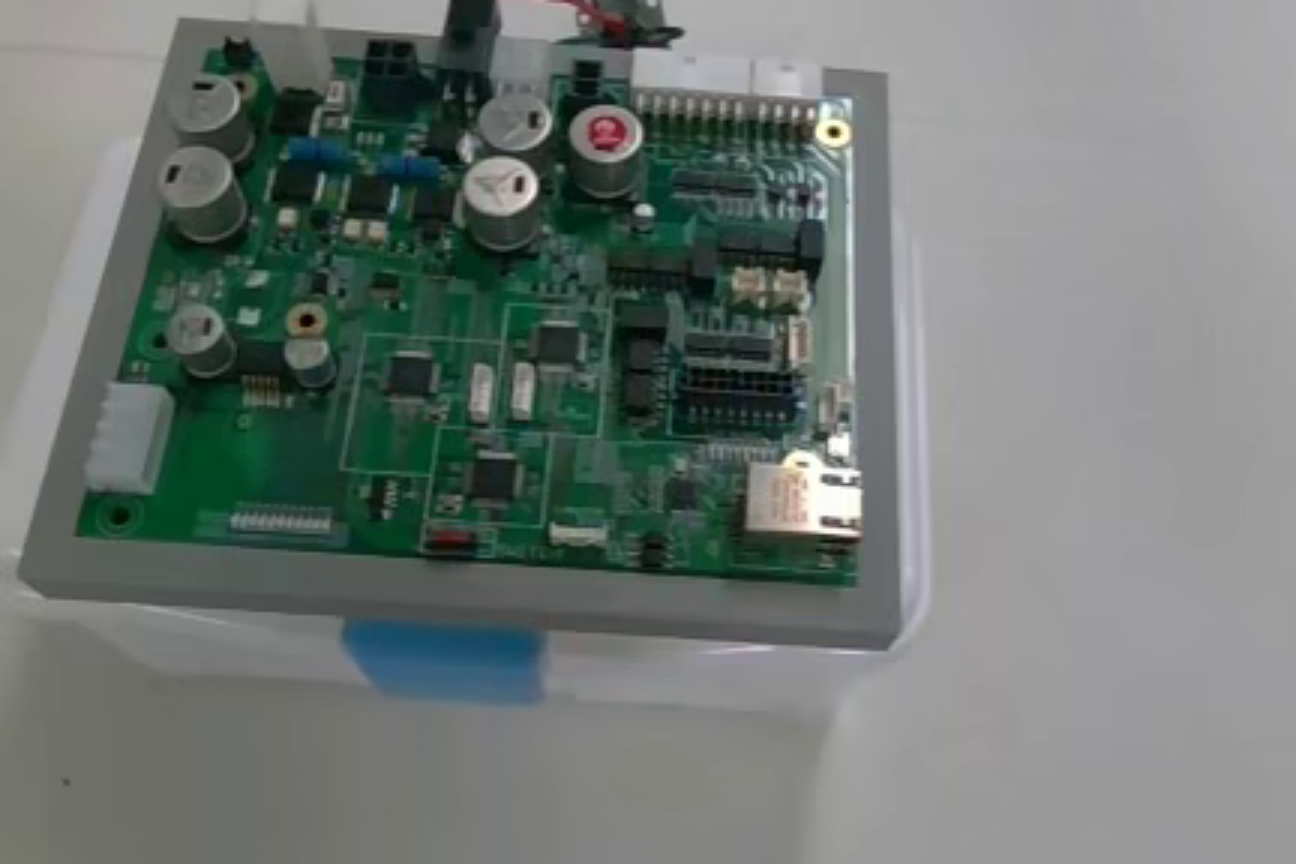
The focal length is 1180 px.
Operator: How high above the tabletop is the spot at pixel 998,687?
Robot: Around 0.000 m.
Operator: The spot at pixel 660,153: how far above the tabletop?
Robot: Around 0.145 m.
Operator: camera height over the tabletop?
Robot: Around 0.385 m.
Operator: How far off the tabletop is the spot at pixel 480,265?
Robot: Around 0.144 m.
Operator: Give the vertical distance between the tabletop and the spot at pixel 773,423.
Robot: Around 0.144 m.
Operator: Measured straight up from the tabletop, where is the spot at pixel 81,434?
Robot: Around 0.146 m.
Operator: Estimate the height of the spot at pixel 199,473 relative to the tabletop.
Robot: Around 0.144 m.
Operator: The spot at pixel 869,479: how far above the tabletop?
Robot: Around 0.146 m.
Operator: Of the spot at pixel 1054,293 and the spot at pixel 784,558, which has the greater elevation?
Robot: The spot at pixel 784,558.
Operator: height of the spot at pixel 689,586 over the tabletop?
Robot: Around 0.142 m.
